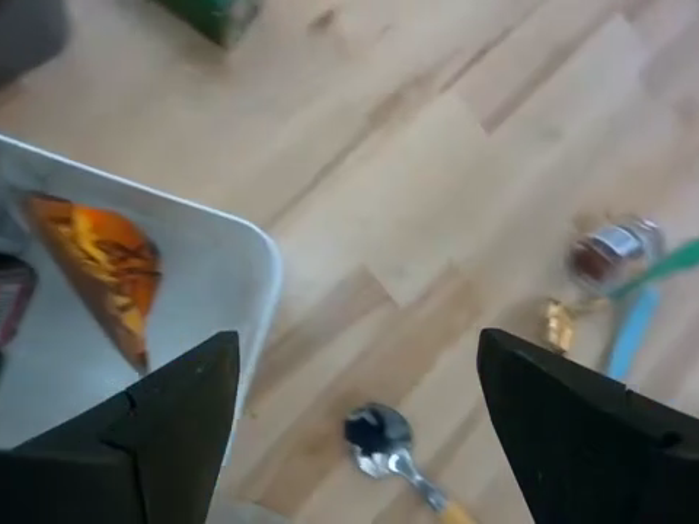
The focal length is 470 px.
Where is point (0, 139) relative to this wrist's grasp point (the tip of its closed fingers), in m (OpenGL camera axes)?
(-0.136, 0.067, -0.061)

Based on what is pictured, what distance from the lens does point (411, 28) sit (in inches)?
12.46

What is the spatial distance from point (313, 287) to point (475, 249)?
0.382ft

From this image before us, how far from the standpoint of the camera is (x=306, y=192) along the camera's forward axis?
292 millimetres

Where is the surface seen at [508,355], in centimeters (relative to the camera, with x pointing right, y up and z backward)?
(3.1, -1.8, -9.4)

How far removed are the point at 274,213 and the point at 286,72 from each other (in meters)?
0.09

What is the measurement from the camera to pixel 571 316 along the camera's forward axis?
34.7 centimetres

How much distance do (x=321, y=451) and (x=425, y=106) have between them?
0.23 metres

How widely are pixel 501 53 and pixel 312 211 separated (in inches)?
7.05

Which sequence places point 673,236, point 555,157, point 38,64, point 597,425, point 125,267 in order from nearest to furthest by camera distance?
1. point 597,425
2. point 125,267
3. point 38,64
4. point 555,157
5. point 673,236

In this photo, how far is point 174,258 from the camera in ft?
0.87

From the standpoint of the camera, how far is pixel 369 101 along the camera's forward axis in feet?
1.00

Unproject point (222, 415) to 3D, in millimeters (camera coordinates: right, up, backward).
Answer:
(-25, -30, -90)

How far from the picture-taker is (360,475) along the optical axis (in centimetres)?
30.0

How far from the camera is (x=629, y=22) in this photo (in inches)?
14.74

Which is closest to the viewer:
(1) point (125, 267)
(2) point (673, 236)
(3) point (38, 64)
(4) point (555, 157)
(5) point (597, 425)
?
(5) point (597, 425)

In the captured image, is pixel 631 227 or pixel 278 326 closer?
pixel 278 326

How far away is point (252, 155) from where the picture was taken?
282 mm

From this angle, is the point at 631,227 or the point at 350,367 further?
the point at 631,227

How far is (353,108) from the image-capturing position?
0.993 feet

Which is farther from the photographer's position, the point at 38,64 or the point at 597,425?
the point at 38,64

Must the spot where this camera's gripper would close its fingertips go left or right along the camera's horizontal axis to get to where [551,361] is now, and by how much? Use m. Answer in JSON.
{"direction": "right", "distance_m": 0.034}

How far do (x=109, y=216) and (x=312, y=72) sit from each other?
160 millimetres

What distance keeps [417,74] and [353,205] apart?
0.327 feet

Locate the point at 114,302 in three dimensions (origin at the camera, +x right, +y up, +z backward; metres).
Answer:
(-0.085, -0.014, -0.163)

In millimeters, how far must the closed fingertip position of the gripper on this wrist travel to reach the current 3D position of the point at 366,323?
194

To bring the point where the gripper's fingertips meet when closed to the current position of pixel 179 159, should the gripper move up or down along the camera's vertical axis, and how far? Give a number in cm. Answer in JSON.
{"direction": "up", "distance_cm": 8.0}
